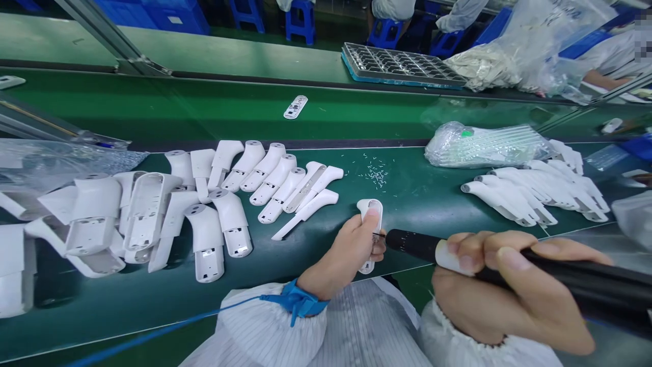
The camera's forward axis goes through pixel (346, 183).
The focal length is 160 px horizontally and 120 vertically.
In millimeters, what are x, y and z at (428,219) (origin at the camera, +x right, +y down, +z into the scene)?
(174, 102, 336)

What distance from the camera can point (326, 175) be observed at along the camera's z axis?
0.311 metres

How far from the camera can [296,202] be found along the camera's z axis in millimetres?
292

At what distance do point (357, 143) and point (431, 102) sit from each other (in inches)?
34.91

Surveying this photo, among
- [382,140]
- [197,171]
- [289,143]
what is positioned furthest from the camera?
[382,140]

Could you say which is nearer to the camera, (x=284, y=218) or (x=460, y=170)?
(x=284, y=218)

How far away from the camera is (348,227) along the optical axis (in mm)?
220

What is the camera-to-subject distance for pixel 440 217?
1.129 ft

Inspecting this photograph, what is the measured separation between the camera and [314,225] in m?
0.290

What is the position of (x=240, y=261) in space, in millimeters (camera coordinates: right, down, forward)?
(-162, 161, 243)

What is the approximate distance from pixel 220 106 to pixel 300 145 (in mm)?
458

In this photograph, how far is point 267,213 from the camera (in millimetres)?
279

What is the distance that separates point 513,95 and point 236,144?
1.160 meters

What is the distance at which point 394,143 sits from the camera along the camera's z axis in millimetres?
435

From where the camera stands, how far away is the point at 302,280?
6.85 inches

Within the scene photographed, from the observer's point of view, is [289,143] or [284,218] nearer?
[284,218]

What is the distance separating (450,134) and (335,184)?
0.326m

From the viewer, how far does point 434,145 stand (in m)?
0.405

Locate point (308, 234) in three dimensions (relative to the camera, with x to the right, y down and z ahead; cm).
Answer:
(-6.8, 12.2, 28.1)

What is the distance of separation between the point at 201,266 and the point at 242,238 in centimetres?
6.6

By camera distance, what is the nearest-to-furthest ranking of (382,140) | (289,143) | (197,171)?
(197,171) < (289,143) < (382,140)

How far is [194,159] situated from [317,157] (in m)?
0.223
